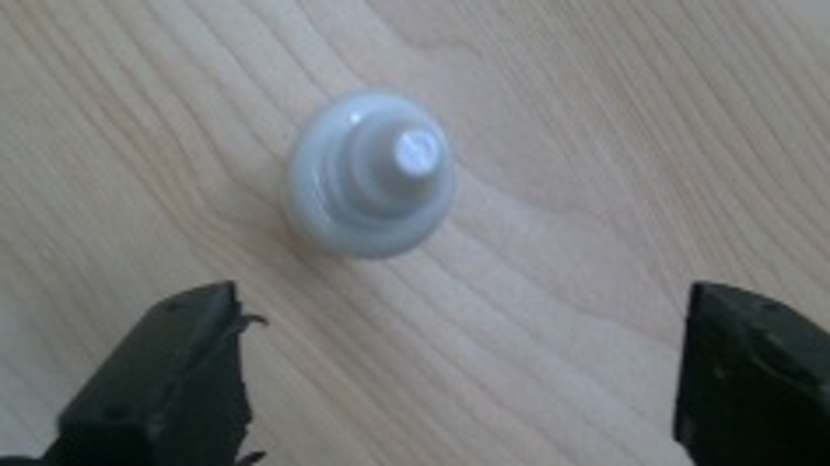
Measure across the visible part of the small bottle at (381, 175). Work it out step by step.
Real size ≈ 2.9 cm
Opposite edges: (288, 175), (453, 175)
Size in the image = 453 - 288 = 165 px
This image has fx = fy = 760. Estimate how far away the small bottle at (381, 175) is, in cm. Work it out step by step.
Depth = focal length × real size / size in the image = 760 × 2.9 / 165 = 13.4 cm
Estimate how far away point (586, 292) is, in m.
0.197
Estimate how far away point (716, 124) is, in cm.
20.0
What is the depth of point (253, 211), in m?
0.180
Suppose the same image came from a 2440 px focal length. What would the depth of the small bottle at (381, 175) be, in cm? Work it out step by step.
Depth = focal length × real size / size in the image = 2440 × 2.9 / 165 = 42.9 cm
